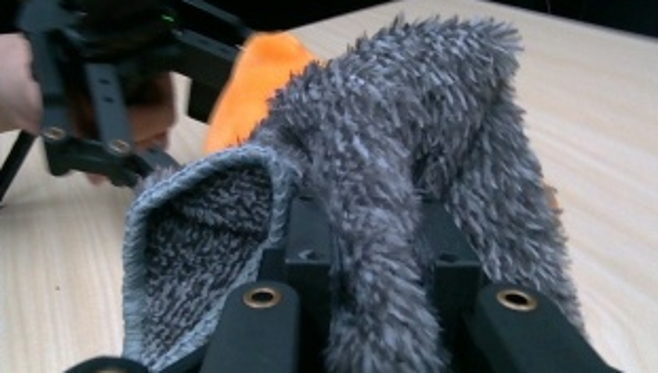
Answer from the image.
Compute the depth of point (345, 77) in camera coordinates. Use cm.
9.8 cm
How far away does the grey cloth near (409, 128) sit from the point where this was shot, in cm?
9.4 cm
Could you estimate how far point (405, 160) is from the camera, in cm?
9.1 cm
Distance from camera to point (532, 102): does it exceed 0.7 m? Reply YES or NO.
NO
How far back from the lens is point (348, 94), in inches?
3.7 in
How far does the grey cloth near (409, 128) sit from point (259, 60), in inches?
5.3 in
